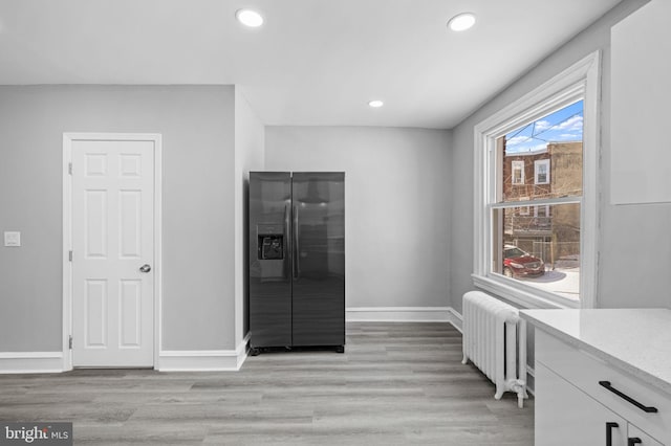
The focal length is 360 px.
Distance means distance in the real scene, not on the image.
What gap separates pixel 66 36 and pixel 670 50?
3099 millimetres

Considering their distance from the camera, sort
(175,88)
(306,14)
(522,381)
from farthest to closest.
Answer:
1. (175,88)
2. (522,381)
3. (306,14)

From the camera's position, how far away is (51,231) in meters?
3.04

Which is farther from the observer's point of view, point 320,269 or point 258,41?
point 320,269

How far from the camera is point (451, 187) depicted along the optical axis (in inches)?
176

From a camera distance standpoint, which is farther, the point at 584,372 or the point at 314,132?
the point at 314,132

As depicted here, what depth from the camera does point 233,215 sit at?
3.08 m

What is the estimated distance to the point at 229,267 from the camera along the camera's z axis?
3.08 m

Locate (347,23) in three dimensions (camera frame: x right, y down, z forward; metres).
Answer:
(0.07, -1.17, 2.09)

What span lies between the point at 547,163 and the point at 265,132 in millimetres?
3063

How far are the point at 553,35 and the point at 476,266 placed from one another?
7.25 feet

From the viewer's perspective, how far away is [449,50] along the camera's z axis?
240cm

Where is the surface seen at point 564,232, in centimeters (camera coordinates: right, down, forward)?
(160, 7, 250)

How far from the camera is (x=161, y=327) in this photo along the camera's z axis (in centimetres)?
305

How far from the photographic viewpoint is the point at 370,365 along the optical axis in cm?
315

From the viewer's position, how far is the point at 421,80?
2908mm

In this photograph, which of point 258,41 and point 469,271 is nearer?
point 258,41

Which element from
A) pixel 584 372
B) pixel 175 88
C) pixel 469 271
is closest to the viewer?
pixel 584 372

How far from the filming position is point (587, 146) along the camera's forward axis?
2.08 metres

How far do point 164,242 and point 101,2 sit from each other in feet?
5.86

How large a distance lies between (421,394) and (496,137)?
2.47m

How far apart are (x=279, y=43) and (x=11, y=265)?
2.93 metres

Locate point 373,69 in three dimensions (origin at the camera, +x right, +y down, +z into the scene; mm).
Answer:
(292, -1170, 2715)
